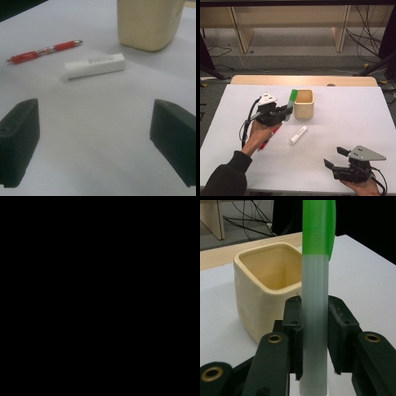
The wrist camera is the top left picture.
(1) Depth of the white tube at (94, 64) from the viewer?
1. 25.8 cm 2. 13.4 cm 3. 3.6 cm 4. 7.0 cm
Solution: 1
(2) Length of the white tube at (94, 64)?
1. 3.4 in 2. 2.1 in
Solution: 1
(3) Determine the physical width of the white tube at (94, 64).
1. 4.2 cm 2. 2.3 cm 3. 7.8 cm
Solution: 2
